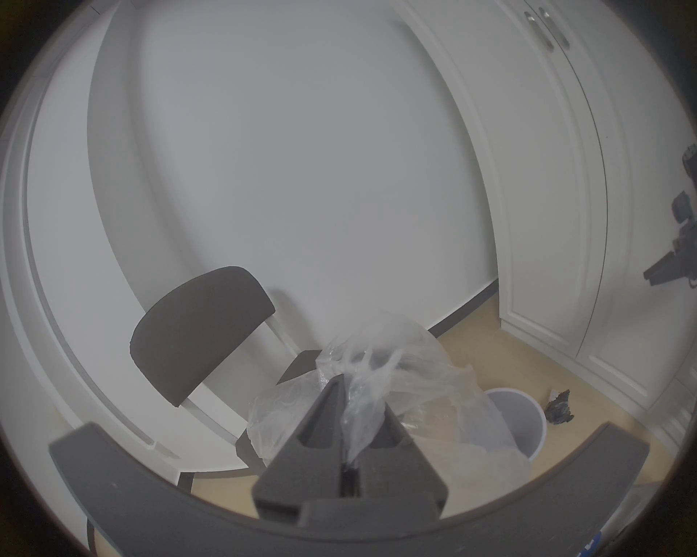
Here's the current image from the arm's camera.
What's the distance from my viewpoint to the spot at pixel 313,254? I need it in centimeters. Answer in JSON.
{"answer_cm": 66.5}
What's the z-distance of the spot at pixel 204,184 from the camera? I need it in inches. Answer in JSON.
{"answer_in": 19.7}
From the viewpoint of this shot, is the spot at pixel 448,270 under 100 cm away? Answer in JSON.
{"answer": true}
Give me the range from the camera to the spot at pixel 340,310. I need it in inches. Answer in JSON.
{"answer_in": 29.6}
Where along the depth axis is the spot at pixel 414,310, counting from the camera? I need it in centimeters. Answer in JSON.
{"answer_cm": 84.8}
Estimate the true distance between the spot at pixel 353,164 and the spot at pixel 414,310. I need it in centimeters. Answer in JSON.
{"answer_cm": 67.5}
